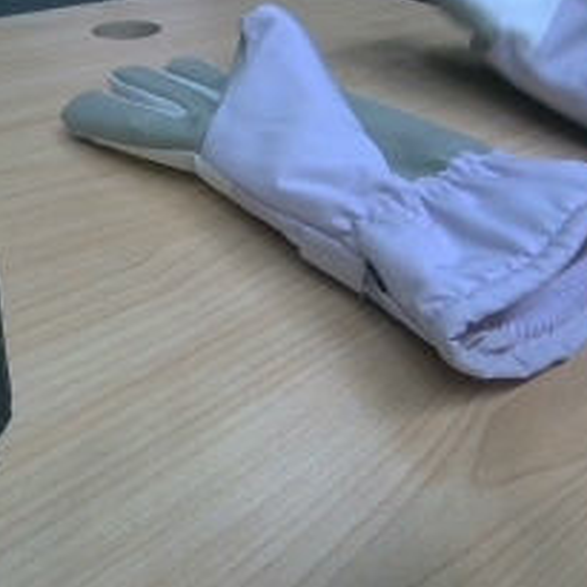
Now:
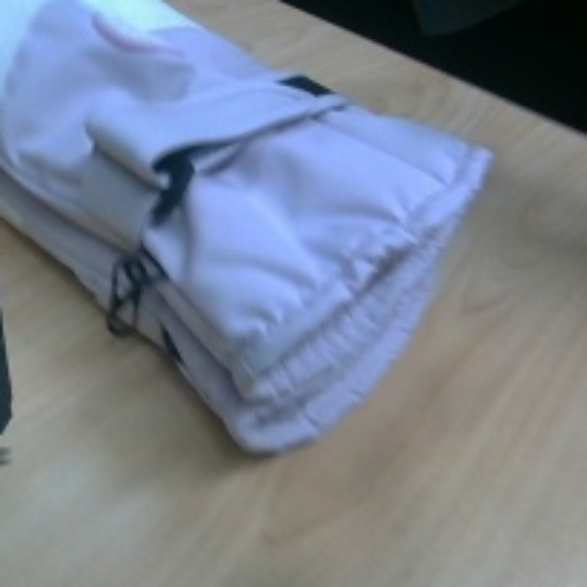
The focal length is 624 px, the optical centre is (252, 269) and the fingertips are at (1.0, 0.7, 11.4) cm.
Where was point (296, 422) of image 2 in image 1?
[510, 360]
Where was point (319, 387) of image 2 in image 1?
[530, 337]
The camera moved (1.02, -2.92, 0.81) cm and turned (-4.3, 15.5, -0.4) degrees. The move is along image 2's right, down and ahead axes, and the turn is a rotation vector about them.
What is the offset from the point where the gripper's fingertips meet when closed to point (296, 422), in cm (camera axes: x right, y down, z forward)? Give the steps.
Same point in image 1: (510, 360)
Lens distortion: small
Corrected for the turn = (510, 360) rotated by (4.3, -15.5, 0.4) degrees = (327, 309)
Parallax in y = 309 − 422 = -113 px
Pixels from centre = 309 − 269 = 40 px
Depth = (focal length × move down − pixels from centre × move ahead) ÷ parallax = (624 × (-2.92) − 40 × 0.81) ÷ (-113) = (-1822.08 − 32.4) ÷ (-113) = -1854.48 ÷ (-113) = 16.4 cm
Right of the camera = (x − centre x) × depth ÷ focal length = (296 − 252) × 16.4 ÷ 624 = 1.2 cm
Down from the camera = (y − centre y) × depth ÷ focal length = (422 − 269) × 16.4 ÷ 624 = 4.0 cm
From the fingertips = (right, down, depth) − fingertips = (1.2, 4.0, 16.4) − (1.0, 0.7, 11.4) = (0.2, 3.3, 5.0) cm
Would closing now pinch that exact spot? no
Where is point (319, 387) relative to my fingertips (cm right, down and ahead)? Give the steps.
Same point in image 1: (530, 337)
Lens distortion: small
Corrected for the turn = (530, 337) rotated by (4.3, -15.5, 0.4) degrees = (344, 287)
Parallax in y = 287 − 387 = -100 px
Pixels from centre = 287 − 269 = 18 px
Depth = (focal length × move down − pixels from centre × move ahead) ÷ parallax = (624 × (-2.92) − 18 × 0.81) ÷ (-100) = (-1822.08 − 14.58) ÷ (-100) = -1836.66 ÷ (-100) = 18.4 cm
Right of the camera = (x − centre x) × depth ÷ focal length = (319 − 252) × 18.4 ÷ 624 = 2.0 cm
Down from the camera = (y − centre y) × depth ÷ focal length = (387 − 269) × 18.4 ÷ 624 = 3.5 cm
From the fingertips = (right, down, depth) − fingertips = (2.0, 3.5, 18.4) − (1.0, 0.7, 11.4) = (1.0, 2.8, 7.0) cm
Would closing now pinch that exact spot? no
